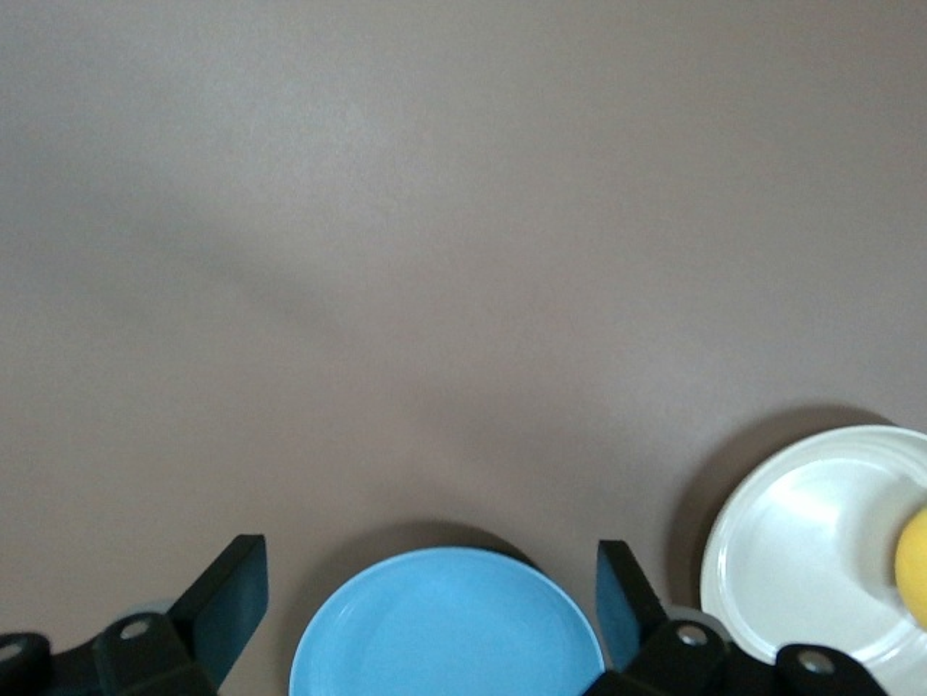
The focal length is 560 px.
1. What forward advance puts the fingertips level with the blue plate at column 451, row 638 in cm? Return JSON.
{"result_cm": 18.5}
2. How far sideways must you move the gripper to be aligned with the beige-white plate at column 811, row 538 in cm? Return JSON. Positive means left.
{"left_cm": -23.3}
3. How far ahead of the fingertips is the beige-white plate at column 811, row 538, measured along the gripper's pointing direction in cm? Return JSON.
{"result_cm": 19.1}
4. Vertical misalignment, gripper frame, to the blue plate at column 451, row 638: how much and which way in cm? Return JSON. Count down as positive.
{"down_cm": 13.8}
